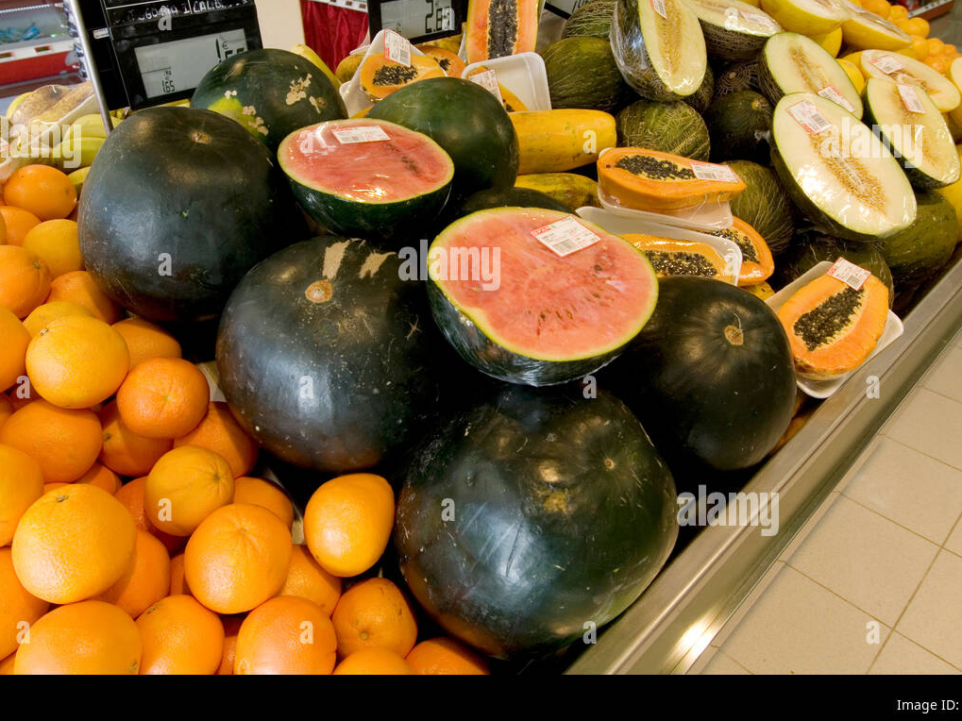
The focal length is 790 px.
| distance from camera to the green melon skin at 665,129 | 1196mm |
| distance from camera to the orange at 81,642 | 576mm |
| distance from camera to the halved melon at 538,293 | 664mm |
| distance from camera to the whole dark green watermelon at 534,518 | 625mm |
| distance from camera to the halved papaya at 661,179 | 1037mm |
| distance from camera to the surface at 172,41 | 1033mm |
